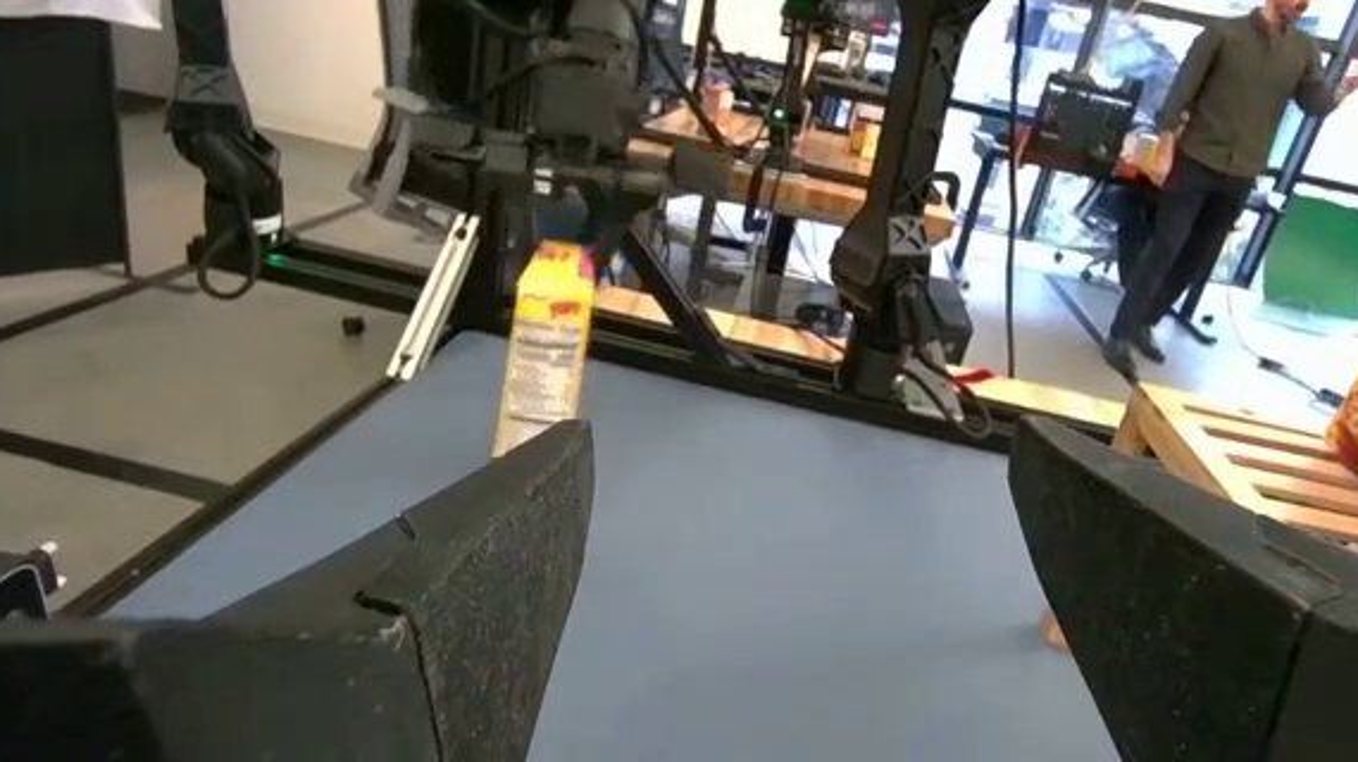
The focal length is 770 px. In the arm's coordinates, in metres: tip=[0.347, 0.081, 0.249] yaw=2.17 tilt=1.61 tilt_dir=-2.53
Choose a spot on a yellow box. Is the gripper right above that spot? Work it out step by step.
Yellow box: pixel (549, 346)
Spot straight below the gripper: below the picture
Offset right in the picture ≈ -0.105 m
Offset up in the picture ≈ 0.319 m
Picture right, in the arm's axes = (cos(yaw), sin(yaw)) = (cos(2.17), sin(2.17)) = (-0.564, 0.826)
Picture up, in the arm's axes = (-sin(yaw), cos(yaw)) = (-0.826, -0.564)
Move = offset right × picture right + offset up × picture up = -0.105 × (-0.564, 0.826) + 0.319 × (-0.826, -0.564) = (-0.204, -0.267) m
Goal = tip + move = (0.347, 0.081) + (-0.204, -0.267) = (0.143, -0.186) m
Length of the move = √((-0.204)² + (-0.267)²) = 0.336 m
Lined up (within 0.02 m)? 0.336 ≥ 0.02, so no
